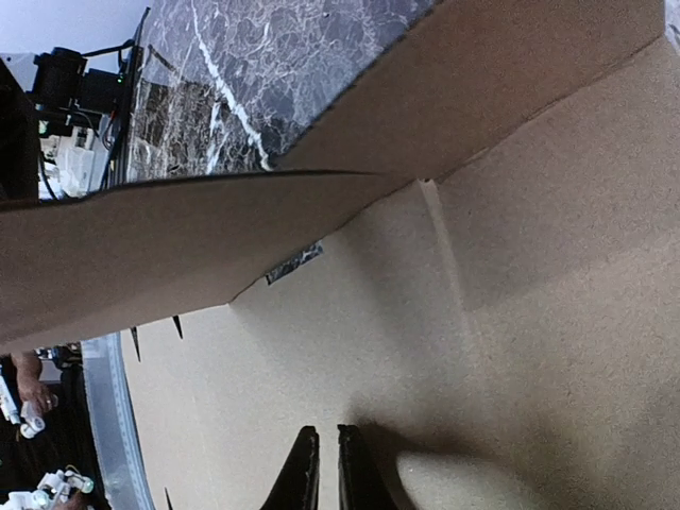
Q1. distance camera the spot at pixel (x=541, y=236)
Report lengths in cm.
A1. The spot at pixel (x=541, y=236) sits about 6.5 cm away.

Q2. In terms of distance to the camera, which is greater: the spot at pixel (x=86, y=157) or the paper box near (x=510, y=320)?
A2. The spot at pixel (x=86, y=157), by depth.

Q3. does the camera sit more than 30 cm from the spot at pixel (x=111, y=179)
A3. Yes.

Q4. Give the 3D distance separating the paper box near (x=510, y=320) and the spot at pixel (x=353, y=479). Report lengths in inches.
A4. Approximately 1.8 in.

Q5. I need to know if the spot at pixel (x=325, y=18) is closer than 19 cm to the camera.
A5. Yes.

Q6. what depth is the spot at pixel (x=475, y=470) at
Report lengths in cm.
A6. It's 7.0 cm away.

